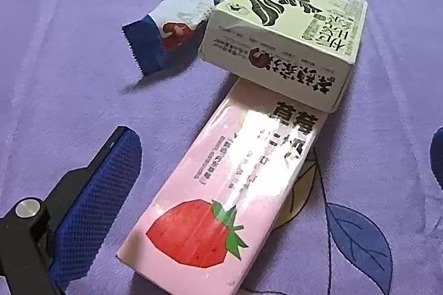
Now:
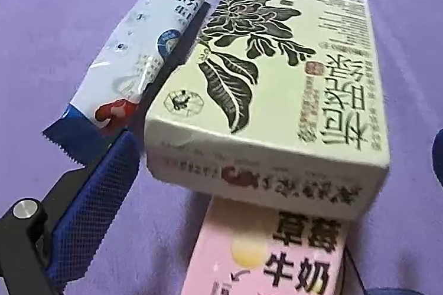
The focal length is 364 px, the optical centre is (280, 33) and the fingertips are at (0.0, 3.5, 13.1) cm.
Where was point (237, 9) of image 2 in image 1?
out of view
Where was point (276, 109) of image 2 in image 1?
[291, 25]
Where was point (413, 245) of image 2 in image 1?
[370, 181]
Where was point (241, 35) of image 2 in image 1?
out of view
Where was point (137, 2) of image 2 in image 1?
out of view
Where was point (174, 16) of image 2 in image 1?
out of view
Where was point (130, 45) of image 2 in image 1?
out of view
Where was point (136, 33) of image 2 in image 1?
out of view
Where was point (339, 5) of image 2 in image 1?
out of view
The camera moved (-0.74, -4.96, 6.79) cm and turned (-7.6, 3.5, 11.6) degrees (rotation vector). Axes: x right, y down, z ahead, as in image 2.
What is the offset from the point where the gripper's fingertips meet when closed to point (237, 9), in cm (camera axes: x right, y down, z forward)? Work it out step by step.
Match in image 1: out of view, so can't triangulate
Estimated depth: about 15.6 cm
Right of the camera = (x - centre x) * depth / focal length = (237 - 280) * 15.6 / 364 = -1.8 cm
Down from the camera = (y - centre y) * depth / focal length = (9 - 33) * 15.6 / 364 = -1.0 cm
Offset = (right, down, depth) - fingertips = (-1.8, -1.0, 15.6) - (0.0, 3.5, 13.1) = (-1.8, -4.5, 2.5) cm
Between the fingers? no
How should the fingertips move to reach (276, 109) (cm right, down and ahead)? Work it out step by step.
Match in image 1: (291, 25)
Lens distortion: small
Corrected for the turn = (291, 25) rotated by (7.6, -3.5, -11.6) degrees = (262, -23)
Disparity in y = -23 - 109 = -132 px
Pixels from centre = -23 - 33 = -56 px
Depth = (focal length * move down - pixels from centre * move ahead) / disparity = (364 * (-4.96) - (-56) * 6.79) / (-132) = (-1805.44 - (-380.24)) / (-132) = -1425.2 / (-132) = 10.8 cm
Right of the camera = (x - centre x) * depth / focal length = (276 - 280) * 10.8 / 364 = -0.1 cm
Down from the camera = (y - centre y) * depth / focal length = (109 - 33) * 10.8 / 364 = 2.3 cm
Offset = (right, down, depth) - fingertips = (-0.1, 2.3, 10.8) - (0.0, 3.5, 13.1) = (-0.1, -1.2, -2.3) cm
Between the fingers? maybe
